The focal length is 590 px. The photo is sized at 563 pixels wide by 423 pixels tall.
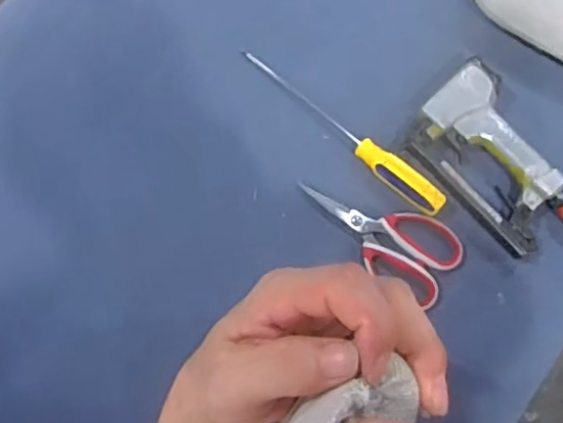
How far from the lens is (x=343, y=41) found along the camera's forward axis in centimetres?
70.8

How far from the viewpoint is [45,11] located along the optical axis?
27.74 inches

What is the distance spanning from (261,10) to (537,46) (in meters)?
0.322

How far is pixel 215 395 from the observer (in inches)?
11.04

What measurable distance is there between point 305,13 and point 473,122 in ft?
0.786

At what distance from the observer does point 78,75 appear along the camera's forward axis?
0.689 m

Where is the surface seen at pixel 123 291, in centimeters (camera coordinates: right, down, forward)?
(-17.6, 8.8, 66.3)

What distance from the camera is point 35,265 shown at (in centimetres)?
65.3

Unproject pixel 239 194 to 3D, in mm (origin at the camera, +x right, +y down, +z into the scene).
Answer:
(-48, -20, 679)

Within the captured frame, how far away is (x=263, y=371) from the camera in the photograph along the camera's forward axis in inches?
10.69

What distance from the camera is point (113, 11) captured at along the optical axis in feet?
2.323

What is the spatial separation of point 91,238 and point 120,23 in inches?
10.32

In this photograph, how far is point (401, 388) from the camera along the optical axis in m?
0.267

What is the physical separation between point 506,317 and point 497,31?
1.058ft

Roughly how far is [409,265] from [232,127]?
0.829ft

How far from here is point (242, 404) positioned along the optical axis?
0.275 m

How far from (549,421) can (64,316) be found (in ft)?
3.668

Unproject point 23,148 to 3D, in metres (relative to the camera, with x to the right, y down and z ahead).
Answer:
(-0.291, -0.071, 0.664)
